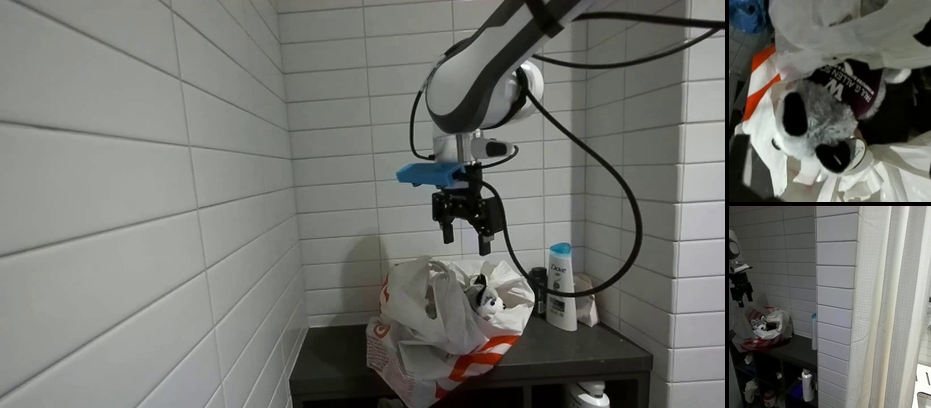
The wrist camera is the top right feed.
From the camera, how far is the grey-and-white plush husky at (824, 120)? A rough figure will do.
Approximately 0.26 m
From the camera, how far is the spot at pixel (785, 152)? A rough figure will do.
Approximately 0.29 m
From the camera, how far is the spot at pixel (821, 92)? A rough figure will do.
Approximately 0.26 m
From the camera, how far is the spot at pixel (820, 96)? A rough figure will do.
Approximately 0.26 m
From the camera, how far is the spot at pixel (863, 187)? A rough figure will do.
Approximately 0.31 m
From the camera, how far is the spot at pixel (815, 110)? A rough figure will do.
Approximately 0.26 m
